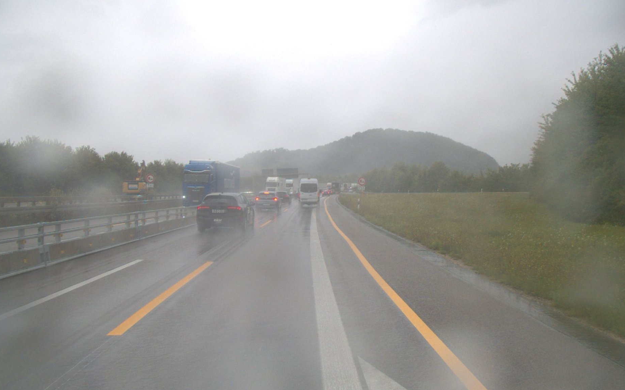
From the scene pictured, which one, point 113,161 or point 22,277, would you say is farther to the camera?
point 113,161

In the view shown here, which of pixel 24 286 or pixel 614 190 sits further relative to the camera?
pixel 614 190

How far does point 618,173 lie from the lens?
27417 mm

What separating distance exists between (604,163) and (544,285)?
2363cm

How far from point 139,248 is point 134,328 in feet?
35.0

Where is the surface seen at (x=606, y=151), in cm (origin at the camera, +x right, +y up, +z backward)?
(1653, 233, -3056)

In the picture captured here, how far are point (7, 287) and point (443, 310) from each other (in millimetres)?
7448

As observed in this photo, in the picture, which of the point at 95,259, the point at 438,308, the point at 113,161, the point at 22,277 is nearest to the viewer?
the point at 438,308

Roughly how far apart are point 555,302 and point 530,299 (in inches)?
18.0

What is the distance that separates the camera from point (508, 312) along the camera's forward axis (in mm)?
7012

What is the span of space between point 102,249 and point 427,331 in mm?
10166

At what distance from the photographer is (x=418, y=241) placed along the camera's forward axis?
18.3 meters

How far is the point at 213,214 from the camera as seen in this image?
1887 centimetres

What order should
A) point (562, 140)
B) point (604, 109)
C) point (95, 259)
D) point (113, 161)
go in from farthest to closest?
point (113, 161)
point (562, 140)
point (604, 109)
point (95, 259)

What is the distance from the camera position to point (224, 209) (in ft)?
61.8

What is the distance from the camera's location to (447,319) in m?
6.68

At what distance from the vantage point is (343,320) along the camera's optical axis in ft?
21.4

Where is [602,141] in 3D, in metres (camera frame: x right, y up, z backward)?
(16.43, 2.89, -30.87)

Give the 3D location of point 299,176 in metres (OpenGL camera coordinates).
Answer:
(-1.17, 1.53, -48.21)

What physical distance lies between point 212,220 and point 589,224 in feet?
60.4

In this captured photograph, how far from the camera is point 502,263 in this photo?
1120 centimetres

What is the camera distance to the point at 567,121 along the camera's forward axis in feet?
130

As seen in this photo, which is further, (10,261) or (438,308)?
(10,261)
